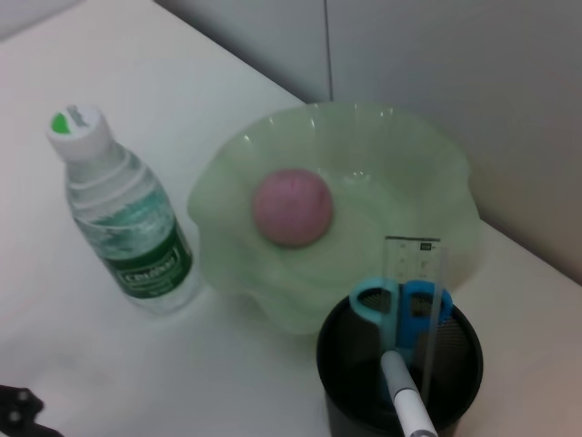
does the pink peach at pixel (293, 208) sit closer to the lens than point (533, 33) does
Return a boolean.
False
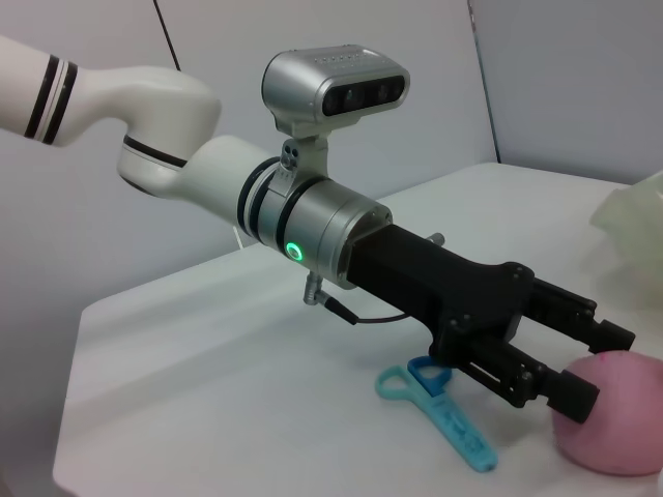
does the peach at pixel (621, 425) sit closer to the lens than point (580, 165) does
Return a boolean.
True
